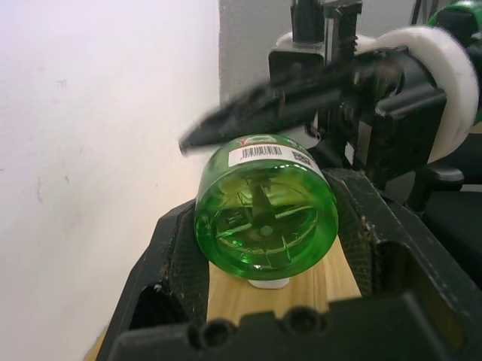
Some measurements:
Give me the width of the liquid bottle at (265, 214), please. Measure in cm. Format: JSON
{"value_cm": 4.3}
